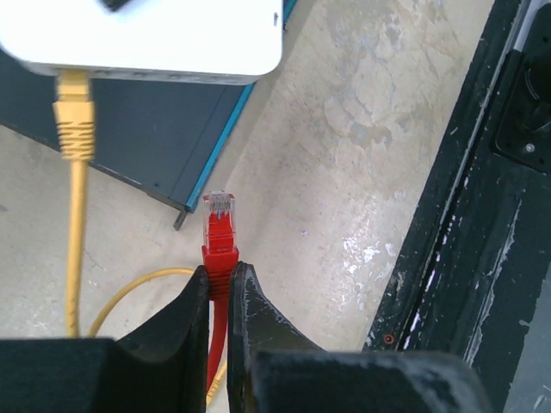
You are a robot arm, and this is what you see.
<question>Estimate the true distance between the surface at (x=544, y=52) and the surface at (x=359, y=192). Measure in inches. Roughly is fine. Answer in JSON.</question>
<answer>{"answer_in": 10}</answer>
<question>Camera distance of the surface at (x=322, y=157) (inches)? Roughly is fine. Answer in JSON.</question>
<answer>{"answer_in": 15}</answer>
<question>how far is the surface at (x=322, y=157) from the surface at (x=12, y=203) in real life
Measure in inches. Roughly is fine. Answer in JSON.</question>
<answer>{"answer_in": 12}</answer>
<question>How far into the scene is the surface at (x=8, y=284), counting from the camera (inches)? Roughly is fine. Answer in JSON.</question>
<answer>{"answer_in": 13}</answer>
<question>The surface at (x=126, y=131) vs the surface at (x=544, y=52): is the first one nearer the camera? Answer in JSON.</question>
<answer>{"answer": true}</answer>
